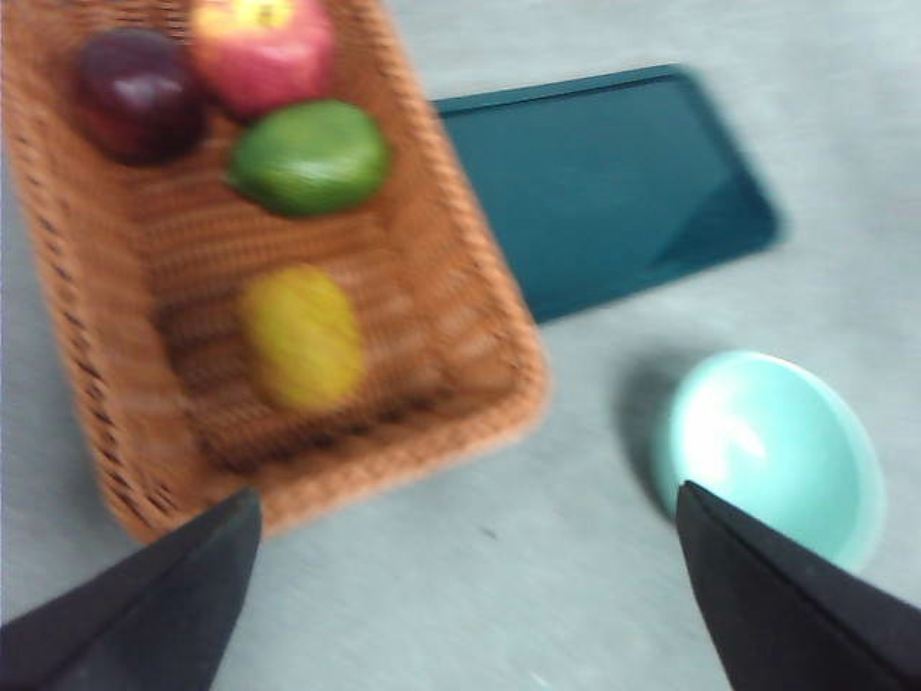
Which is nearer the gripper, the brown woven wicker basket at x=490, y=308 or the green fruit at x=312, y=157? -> The brown woven wicker basket
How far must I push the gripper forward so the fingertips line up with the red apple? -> 247 millimeters
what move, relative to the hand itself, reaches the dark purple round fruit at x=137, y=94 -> 157 millimeters to the left; 74 millimeters up; 223 millimeters forward
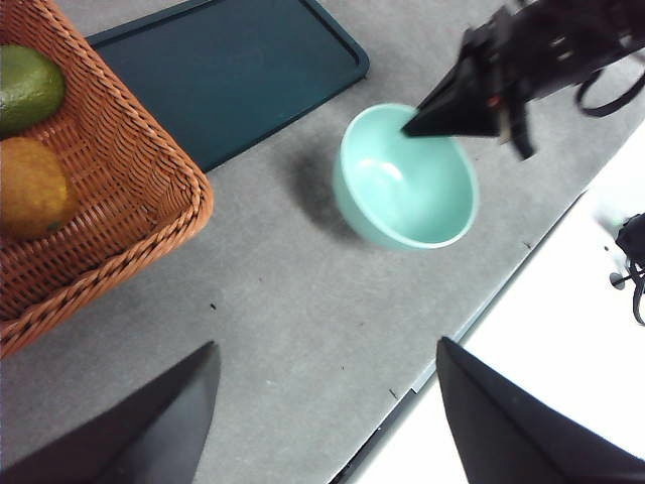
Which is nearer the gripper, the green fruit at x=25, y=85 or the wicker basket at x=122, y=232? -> The wicker basket
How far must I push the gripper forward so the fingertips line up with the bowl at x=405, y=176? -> 319 millimeters
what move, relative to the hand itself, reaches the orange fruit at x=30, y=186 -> 193 millimeters to the left; 2 millimeters up; 184 millimeters forward
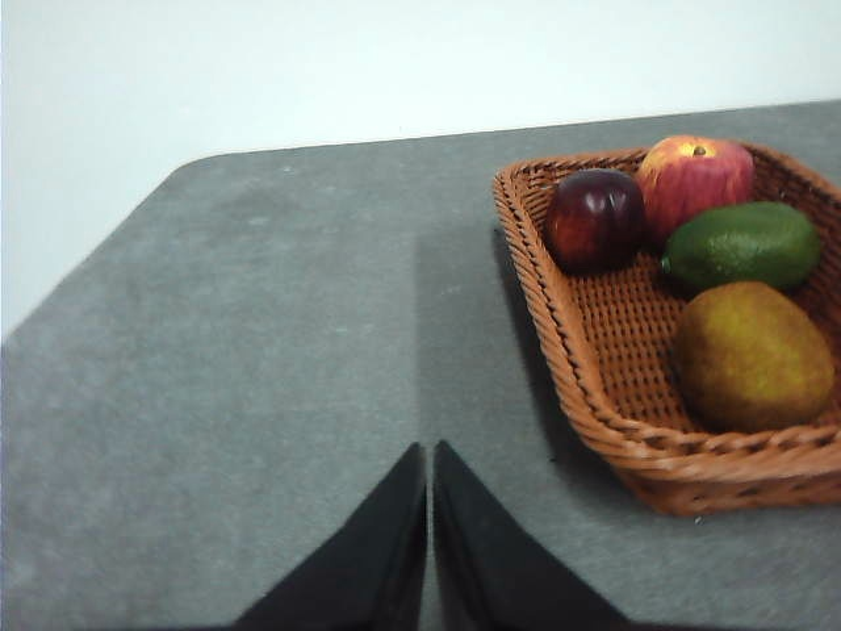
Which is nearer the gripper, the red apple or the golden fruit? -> The golden fruit
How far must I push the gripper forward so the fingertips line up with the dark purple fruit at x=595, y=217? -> 250 millimeters
